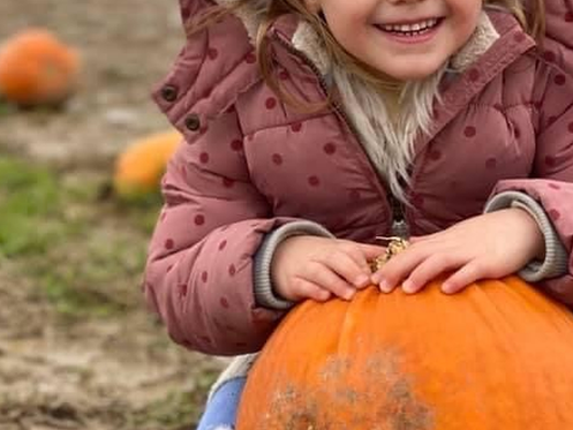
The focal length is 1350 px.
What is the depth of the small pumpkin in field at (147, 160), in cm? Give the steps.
Endpoints: (156, 132), (125, 198)
Physical span: about 29.8 cm
Apparent span = sqrt((156 - 125)^2 + (198 - 132)^2) = 73 px
Distance = focal length * physical span / apparent span = 1350 * 29.8 / 73 = 551.1 cm
